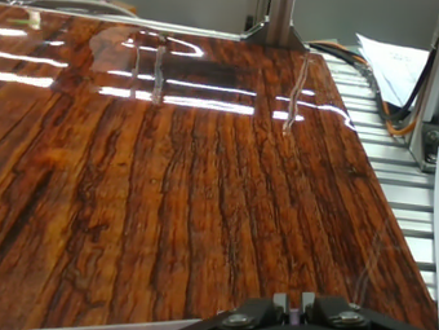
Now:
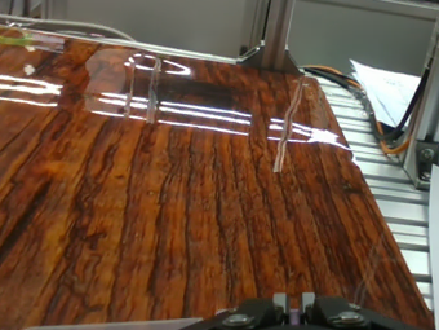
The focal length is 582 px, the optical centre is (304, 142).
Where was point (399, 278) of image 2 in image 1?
[403, 267]
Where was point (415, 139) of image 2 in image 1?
[421, 120]
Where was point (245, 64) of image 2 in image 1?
[250, 40]
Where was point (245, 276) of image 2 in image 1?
[248, 267]
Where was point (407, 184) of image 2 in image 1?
[413, 167]
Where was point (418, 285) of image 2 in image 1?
[422, 274]
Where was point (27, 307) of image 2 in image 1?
[29, 304]
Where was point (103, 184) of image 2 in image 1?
[106, 172]
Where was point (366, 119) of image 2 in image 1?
[371, 98]
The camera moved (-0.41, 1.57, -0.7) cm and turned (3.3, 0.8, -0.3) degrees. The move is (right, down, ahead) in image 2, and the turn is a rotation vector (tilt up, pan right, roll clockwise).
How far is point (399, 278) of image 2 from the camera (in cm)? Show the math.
Match in image 1: (403, 267)
Lens distortion: small
Corrected for the turn = (403, 267) rotated by (-3.3, -0.8, 0.3) degrees = (395, 303)
Shift in y = 303 - 278 = 25 px
Pixels from centre = 303 - 142 = 161 px
Depth = (focal length · move down - pixels from centre · move ahead) / shift = (582 · 1.57 - 161 · (-0.7)) / 25 = (913.74 - (-112.7)) / 25 = 1026.44 / 25 = 41.1 cm
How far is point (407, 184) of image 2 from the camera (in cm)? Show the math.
Match in image 1: (413, 167)
Lens distortion: small
Corrected for the turn = (413, 167) rotated by (-3.3, -0.8, 0.3) degrees = (405, 201)
Shift in y = 201 - 184 = 17 px
Pixels from centre = 201 - 142 = 59 px
Depth = (focal length · move down - pixels from centre · move ahead) / shift = (582 · 1.57 - 59 · (-0.7)) / 17 = (913.74 - (-41.3)) / 17 = 955.04 / 17 = 56.2 cm
